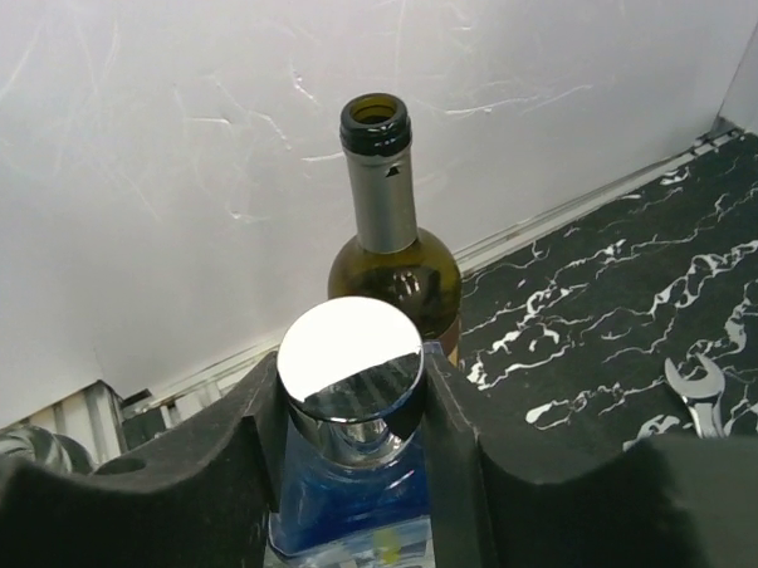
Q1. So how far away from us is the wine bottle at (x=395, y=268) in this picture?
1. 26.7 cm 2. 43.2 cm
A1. 1

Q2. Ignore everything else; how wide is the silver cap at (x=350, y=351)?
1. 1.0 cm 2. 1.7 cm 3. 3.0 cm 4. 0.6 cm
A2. 3

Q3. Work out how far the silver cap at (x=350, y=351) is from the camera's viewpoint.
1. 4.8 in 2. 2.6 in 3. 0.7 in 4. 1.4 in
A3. 1

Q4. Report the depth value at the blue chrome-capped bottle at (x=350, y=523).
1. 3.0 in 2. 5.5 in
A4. 2

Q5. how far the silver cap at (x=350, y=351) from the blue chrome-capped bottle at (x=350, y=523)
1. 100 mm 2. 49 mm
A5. 2

